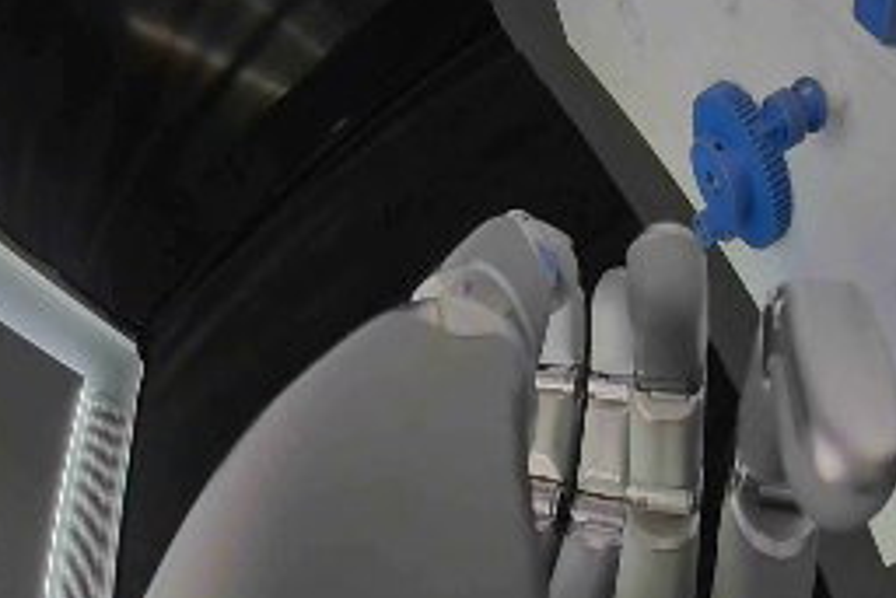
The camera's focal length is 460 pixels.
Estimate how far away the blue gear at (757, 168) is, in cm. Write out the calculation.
Physical size ≈ 4.6 cm
Edge pixels: (757, 106), (757, 246)
Size in the image = 246 − 106 = 140 px
Depth = focal length × physical size ÷ size in the image = 460 × 4.6 ÷ 140 = 15.1 cm
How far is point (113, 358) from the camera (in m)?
1.366
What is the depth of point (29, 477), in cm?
106.3
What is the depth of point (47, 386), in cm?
114.9
